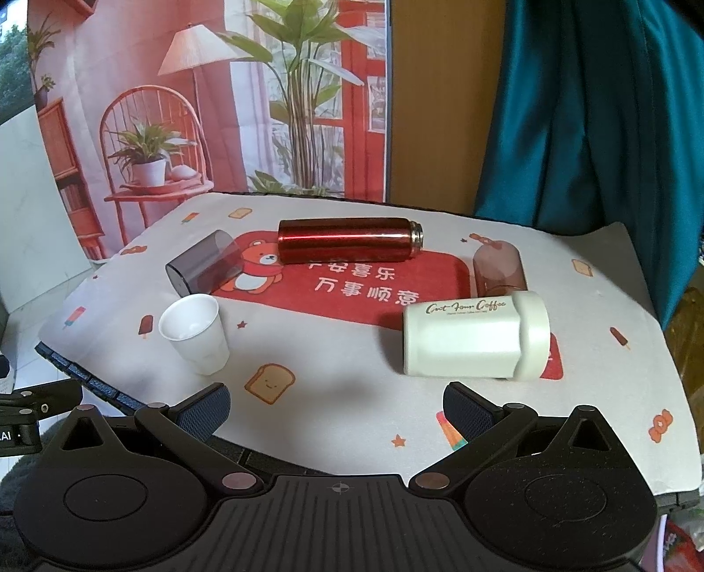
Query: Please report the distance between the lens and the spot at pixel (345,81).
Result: From the lens, the spot at pixel (345,81) is about 651 millimetres away.
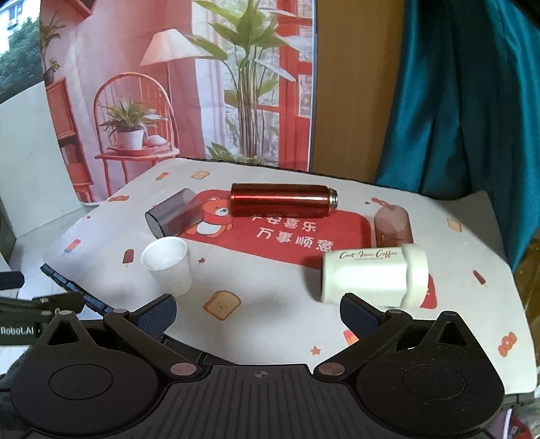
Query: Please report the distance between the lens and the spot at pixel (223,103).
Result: From the lens, the spot at pixel (223,103) is about 776 millimetres away.
